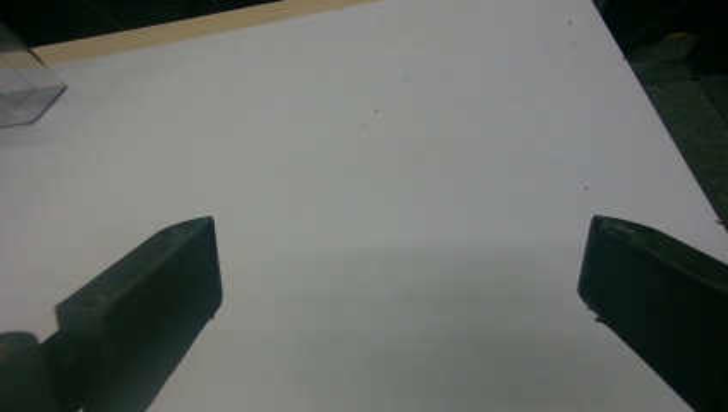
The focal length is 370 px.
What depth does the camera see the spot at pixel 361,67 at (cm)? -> 28.4
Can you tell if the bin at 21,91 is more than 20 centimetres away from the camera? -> Yes
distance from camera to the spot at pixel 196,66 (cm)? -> 34.3
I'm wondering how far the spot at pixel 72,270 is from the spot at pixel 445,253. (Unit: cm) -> 22.3
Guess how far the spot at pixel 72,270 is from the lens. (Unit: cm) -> 22.6
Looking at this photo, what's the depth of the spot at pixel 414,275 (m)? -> 0.178
